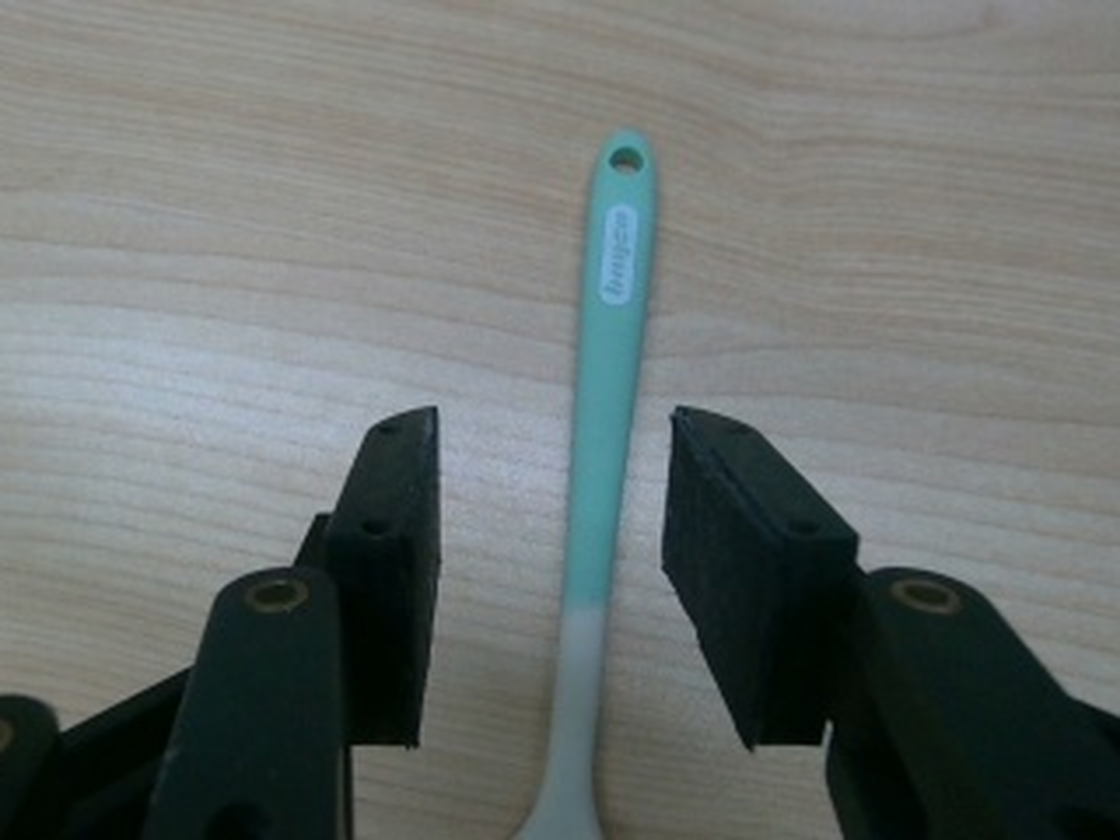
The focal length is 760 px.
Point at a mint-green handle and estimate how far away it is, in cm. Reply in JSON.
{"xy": [624, 180], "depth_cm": 17.5}
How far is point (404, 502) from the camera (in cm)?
7.9
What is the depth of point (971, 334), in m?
0.170
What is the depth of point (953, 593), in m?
0.069
